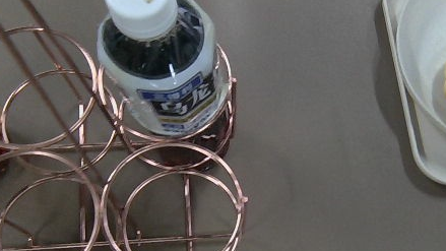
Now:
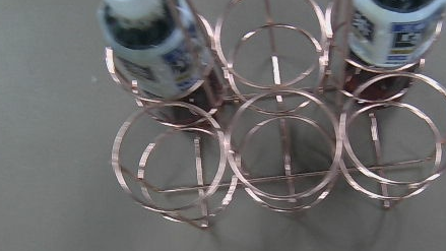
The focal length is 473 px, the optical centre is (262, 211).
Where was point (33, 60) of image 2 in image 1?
out of view
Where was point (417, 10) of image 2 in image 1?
[165, 77]
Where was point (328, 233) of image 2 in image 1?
out of view
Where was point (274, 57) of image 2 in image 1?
[82, 103]
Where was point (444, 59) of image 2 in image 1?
[271, 123]
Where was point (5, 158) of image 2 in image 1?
out of view
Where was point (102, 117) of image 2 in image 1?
out of view
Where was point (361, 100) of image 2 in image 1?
[159, 164]
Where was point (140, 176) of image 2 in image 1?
out of view
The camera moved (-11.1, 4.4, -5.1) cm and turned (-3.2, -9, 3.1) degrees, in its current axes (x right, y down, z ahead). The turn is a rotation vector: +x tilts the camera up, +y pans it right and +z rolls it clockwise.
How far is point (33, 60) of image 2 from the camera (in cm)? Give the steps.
In image 1: out of view, so can't triangulate
Depth by eye ≈ 51.1 cm
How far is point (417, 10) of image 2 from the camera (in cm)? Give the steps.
In image 1: (165, 77)
Lens distortion: small
Corrected for the turn = (165, 77) rotated by (3.2, 9, -3.1) degrees = (232, 55)
Disparity in x = 232 - 417 = -185 px
Pixels from centre = 232 - 262 = -30 px
Depth = (focal length * move right - pixels from centre * move ahead) / disparity = (473 * (-11.1) - (-30) * (-5.1)) / (-185) = (-5250.3 - 153) / (-185) = -5403.3 / (-185) = 29.2 cm
